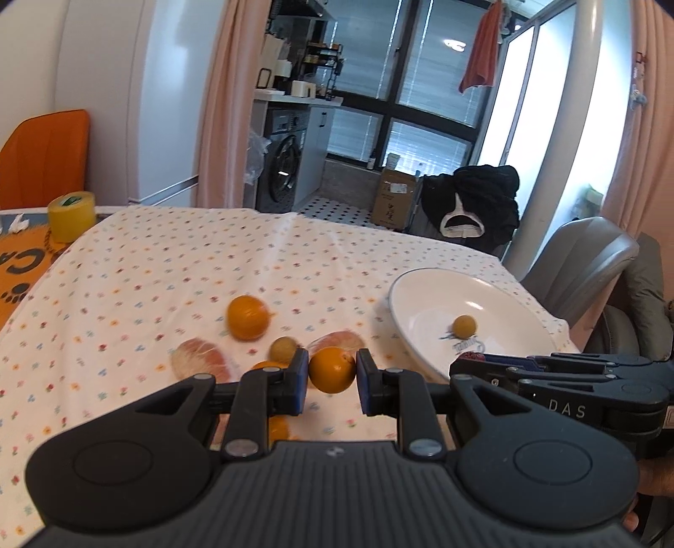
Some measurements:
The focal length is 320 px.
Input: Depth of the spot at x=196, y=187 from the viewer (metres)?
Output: 1.083
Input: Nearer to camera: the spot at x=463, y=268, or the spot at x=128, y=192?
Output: spot at x=463, y=268
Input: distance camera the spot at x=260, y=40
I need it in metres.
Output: 0.916
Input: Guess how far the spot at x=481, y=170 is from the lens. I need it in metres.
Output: 1.141
